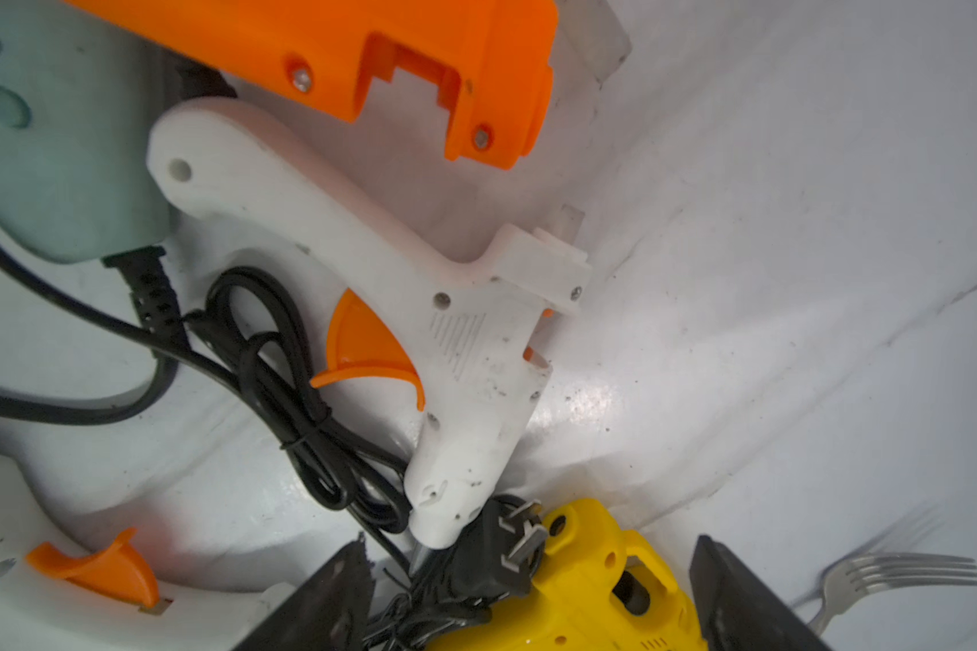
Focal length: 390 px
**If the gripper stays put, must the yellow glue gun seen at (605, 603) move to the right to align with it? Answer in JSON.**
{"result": false}

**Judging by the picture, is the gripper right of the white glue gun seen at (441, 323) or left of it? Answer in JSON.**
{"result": "right"}

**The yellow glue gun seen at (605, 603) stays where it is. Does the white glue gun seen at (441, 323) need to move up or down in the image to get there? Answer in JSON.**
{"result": "down"}

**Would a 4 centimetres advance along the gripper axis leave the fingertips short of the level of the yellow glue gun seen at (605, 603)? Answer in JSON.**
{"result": false}

